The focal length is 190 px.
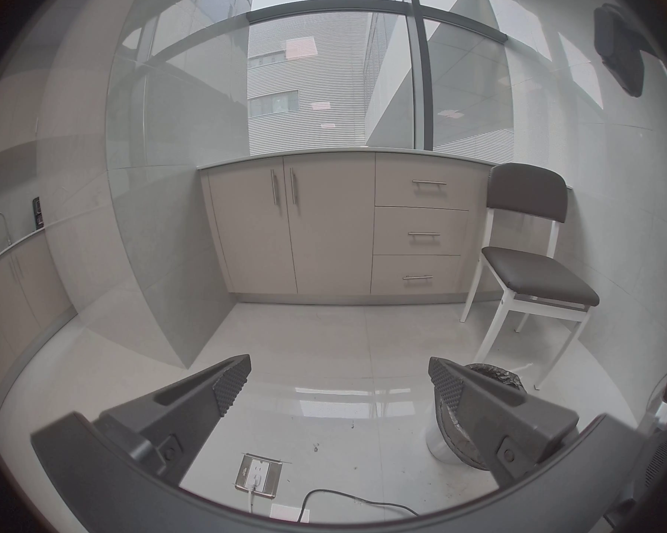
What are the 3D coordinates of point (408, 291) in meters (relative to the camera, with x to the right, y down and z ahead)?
(0.389, 0.130, 0.957)

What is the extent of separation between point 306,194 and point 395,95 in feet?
3.172

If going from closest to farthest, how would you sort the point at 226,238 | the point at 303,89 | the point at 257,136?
the point at 226,238 < the point at 303,89 < the point at 257,136

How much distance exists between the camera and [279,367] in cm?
71.1

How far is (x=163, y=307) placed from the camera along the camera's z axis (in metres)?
0.563

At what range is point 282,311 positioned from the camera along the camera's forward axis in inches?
40.92

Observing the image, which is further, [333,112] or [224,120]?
[333,112]

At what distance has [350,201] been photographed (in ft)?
2.550

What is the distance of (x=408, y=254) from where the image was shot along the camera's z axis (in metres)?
0.868

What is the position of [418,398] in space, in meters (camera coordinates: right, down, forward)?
(0.298, 0.465, 0.558)

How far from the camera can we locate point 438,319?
0.919 meters

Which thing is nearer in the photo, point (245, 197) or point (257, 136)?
point (245, 197)

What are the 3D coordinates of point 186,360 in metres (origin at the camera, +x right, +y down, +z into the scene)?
(-0.630, 0.402, 0.652)

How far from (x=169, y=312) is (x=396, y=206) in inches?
39.77

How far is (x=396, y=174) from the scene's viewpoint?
71.4 cm

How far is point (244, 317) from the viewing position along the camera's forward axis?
0.995m

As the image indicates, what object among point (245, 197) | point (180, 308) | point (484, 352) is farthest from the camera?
point (245, 197)

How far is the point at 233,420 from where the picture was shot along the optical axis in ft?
1.608

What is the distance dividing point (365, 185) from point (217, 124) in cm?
86.4

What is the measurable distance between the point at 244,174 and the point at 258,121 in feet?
2.389

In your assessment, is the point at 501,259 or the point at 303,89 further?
the point at 303,89

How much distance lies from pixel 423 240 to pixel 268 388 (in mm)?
894

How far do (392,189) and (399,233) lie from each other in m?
0.193
